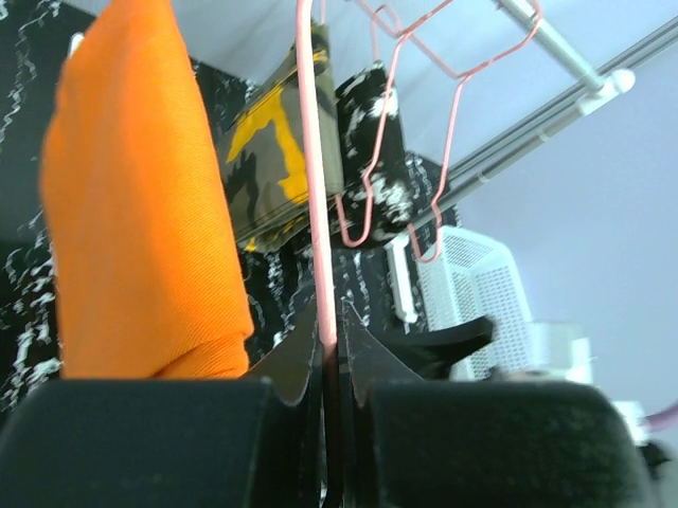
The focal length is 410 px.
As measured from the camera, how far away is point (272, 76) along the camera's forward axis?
0.58m

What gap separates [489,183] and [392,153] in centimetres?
62.3

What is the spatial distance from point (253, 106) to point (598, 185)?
2.404 feet

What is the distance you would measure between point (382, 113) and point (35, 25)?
511 mm

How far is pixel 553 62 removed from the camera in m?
0.85

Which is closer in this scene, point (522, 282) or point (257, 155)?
point (257, 155)

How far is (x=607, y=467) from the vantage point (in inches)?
1.19

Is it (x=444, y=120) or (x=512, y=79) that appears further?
(x=444, y=120)

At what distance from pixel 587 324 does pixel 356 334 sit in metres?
0.90

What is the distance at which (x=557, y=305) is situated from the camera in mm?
900

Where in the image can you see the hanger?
(309, 159)

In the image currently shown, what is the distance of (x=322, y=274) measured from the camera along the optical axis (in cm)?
10.3

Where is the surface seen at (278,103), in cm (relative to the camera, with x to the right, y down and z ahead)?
(-8.3, -20.5, 54.5)

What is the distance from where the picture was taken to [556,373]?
20.9 centimetres

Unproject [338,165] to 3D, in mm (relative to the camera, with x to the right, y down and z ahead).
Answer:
(-3, -109, 487)

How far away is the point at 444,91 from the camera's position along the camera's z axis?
89.5 cm

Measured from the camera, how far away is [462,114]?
0.97 meters

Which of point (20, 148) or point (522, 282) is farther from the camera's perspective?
point (522, 282)
